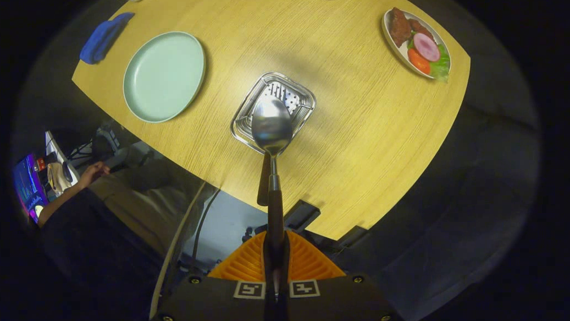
The real-world distance between the spot at pixel (325, 279) and the spot at pixel (408, 164) is approximately 37.7 cm.
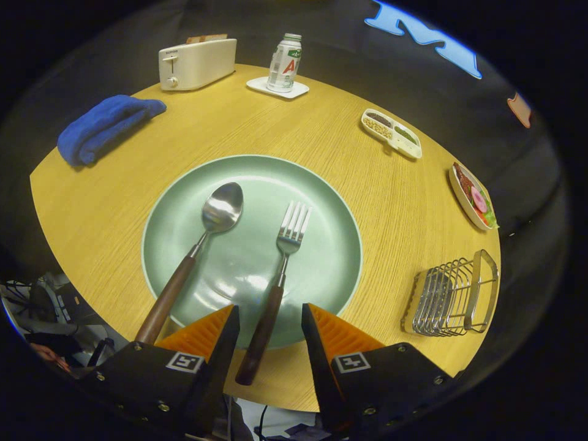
The real-world distance between the spot at pixel (440, 176) and the spot at pixel (173, 315) is approximately 53.2 cm.
